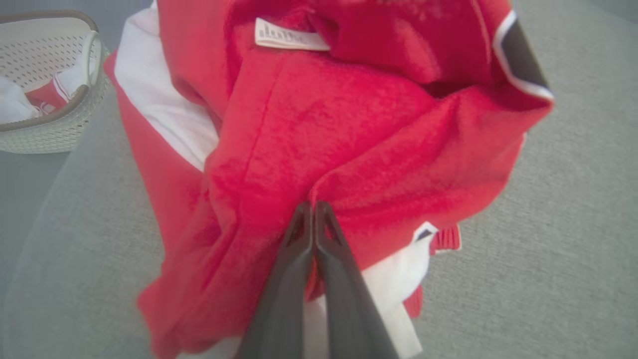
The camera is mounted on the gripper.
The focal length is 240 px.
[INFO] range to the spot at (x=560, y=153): 15.9 cm.
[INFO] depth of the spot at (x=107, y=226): 13.5 cm.
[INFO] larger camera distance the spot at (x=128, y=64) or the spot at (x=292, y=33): The spot at (x=128, y=64).
